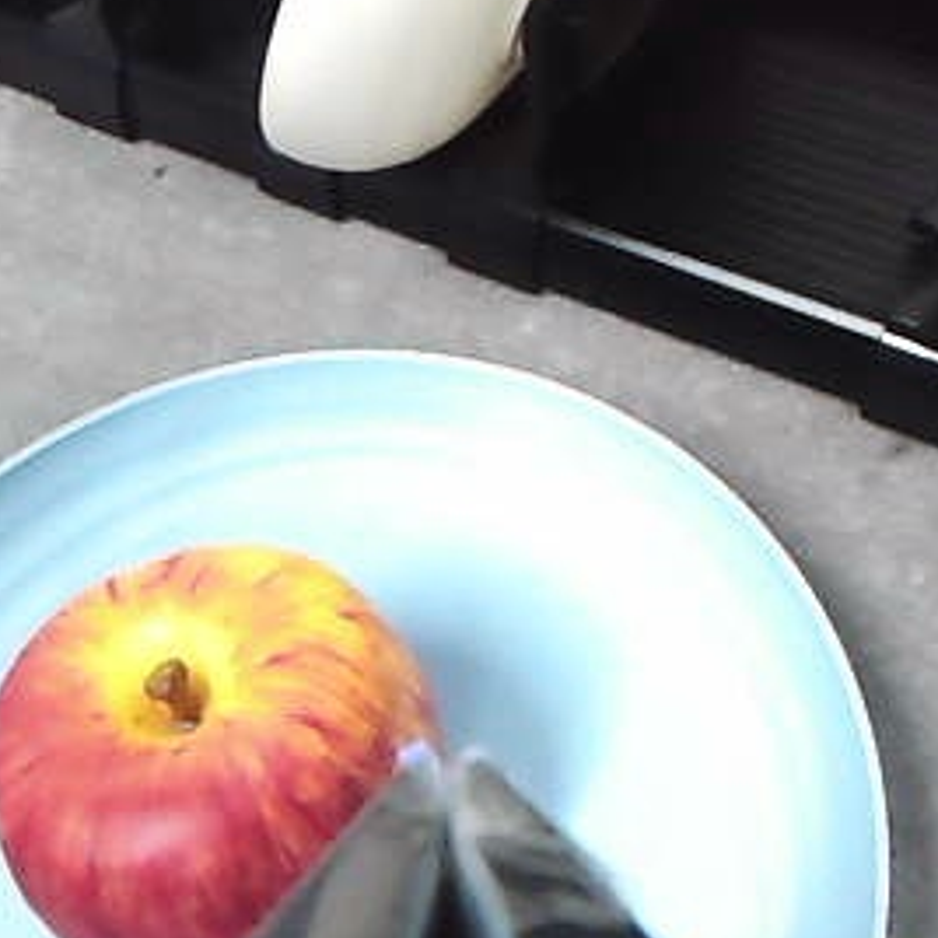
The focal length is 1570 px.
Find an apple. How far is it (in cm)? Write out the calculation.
Position in the image: (215, 705)
Edge pixels: (30, 903), (338, 578)
Size in pixels = sqrt((338 - 30)^2 + (903 - 578)^2) = 448 px
True size ≈ 6.5 cm
Distance = focal length * true size / size in pixels = 1570 * 6.5 / 448 = 22.8 cm
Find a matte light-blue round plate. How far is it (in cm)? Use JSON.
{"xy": [617, 635], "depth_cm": 30.1}
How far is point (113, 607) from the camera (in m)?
0.245
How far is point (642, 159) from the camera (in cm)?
36.6
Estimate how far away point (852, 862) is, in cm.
25.6
